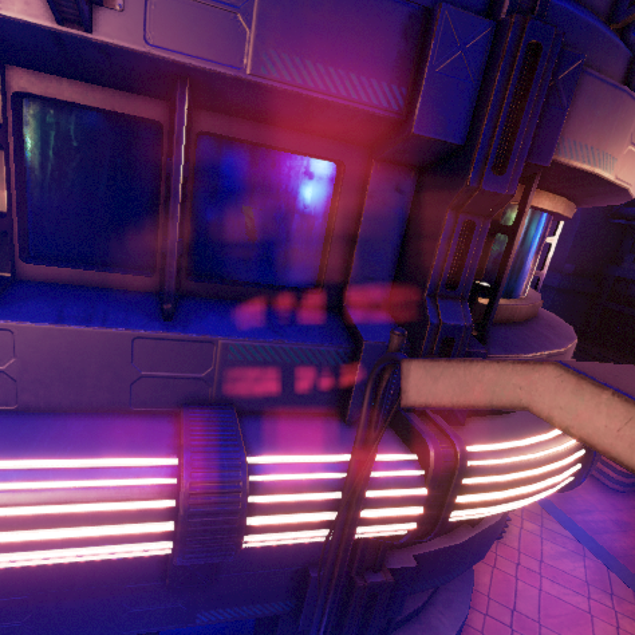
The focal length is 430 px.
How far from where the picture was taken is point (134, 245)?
3485 mm

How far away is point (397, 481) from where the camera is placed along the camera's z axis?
306 cm

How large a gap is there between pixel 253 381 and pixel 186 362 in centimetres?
54

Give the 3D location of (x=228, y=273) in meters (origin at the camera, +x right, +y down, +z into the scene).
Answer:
(-0.78, -0.37, 3.77)

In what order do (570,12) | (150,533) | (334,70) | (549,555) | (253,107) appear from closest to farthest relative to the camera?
(150,533) < (334,70) < (253,107) < (570,12) < (549,555)

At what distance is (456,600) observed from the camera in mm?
6730

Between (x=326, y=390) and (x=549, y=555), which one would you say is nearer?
(x=326, y=390)

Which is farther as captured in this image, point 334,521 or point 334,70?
point 334,70

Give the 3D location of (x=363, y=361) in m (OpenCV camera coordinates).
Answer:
(0.37, 0.36, 3.45)

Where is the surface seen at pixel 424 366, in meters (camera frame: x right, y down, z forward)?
(0.41, 0.20, 1.67)

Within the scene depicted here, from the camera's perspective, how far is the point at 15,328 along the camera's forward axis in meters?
2.75

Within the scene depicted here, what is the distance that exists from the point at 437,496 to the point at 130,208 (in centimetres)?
328

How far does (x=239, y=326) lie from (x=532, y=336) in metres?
3.29

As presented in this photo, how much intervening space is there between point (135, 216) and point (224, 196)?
0.72 meters

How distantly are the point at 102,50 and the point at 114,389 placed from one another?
6.98 ft

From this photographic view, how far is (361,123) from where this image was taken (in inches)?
126

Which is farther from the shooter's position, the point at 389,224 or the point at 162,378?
the point at 389,224

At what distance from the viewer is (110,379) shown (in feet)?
9.93

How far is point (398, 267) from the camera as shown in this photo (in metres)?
3.86

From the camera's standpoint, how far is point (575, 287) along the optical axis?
31.8 m

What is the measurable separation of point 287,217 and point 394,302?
1198 mm

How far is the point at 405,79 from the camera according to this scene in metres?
3.04

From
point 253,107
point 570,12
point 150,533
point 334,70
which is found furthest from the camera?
point 570,12
